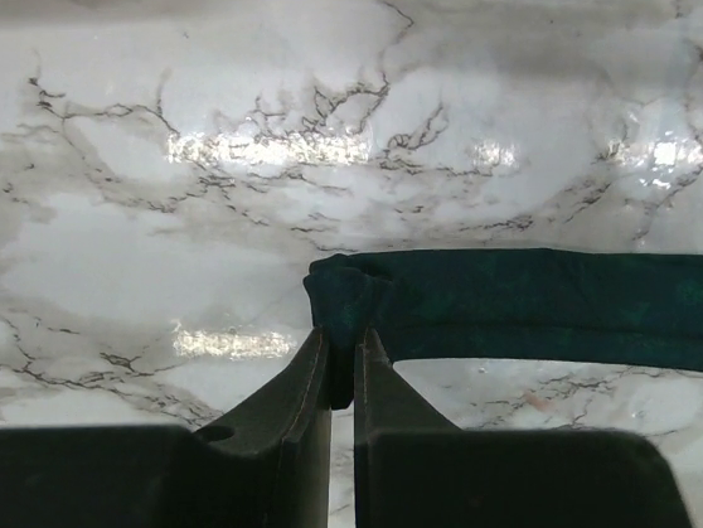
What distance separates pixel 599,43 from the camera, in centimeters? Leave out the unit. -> 20.0
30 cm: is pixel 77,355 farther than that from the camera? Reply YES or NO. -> NO.
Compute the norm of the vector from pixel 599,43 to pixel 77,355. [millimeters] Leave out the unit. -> 261
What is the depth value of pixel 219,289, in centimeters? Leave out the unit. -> 21.7
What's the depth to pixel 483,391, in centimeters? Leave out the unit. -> 21.8
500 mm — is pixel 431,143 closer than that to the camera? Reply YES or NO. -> YES.
